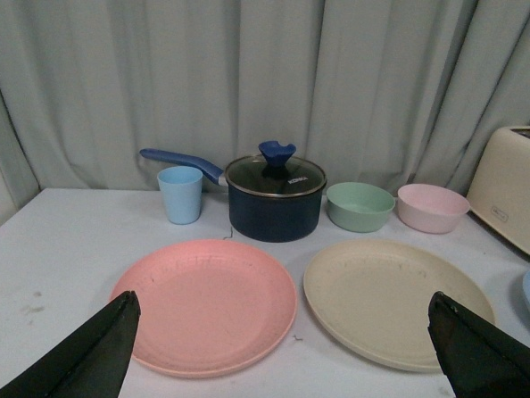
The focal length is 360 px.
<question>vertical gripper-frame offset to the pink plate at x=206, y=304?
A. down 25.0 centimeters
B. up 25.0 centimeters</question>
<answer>A</answer>
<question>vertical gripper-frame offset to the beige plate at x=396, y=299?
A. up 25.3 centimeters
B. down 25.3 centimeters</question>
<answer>B</answer>
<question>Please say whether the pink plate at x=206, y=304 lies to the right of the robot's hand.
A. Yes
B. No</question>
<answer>B</answer>
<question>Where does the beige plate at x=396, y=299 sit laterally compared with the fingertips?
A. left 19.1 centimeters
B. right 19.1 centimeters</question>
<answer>B</answer>
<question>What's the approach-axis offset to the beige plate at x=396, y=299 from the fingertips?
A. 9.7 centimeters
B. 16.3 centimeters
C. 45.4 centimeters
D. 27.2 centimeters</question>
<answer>D</answer>
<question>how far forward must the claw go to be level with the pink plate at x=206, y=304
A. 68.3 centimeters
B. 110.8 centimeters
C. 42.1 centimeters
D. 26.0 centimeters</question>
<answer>D</answer>
